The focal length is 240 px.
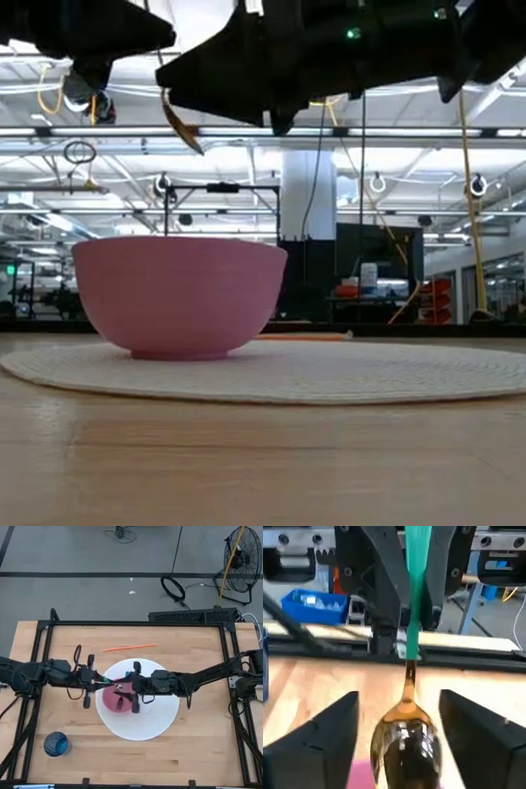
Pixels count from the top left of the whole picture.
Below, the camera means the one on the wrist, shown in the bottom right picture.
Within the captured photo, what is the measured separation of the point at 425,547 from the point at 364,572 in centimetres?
5.2

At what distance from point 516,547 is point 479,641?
1.718ft

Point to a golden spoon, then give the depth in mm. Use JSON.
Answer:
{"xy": [405, 741], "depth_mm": 88}

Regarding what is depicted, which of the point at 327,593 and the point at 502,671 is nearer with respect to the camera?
the point at 502,671

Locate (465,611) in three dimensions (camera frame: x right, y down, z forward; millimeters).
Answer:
(730, -472, 2508)

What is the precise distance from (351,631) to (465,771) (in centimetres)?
55.0

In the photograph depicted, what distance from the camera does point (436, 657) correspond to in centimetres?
52.6

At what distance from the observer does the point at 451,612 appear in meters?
3.38

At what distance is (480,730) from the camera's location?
2.88 inches

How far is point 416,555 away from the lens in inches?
3.70

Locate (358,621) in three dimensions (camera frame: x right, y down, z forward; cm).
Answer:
(-34.2, -34.3, 223.0)

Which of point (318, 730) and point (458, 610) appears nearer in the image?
point (318, 730)

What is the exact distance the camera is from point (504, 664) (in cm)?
54.2

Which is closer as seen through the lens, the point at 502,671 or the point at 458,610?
the point at 502,671

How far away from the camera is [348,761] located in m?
0.08

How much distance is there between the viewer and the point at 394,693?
42.3 centimetres

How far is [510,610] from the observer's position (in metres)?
3.94

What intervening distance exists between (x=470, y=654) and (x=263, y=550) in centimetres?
49.9
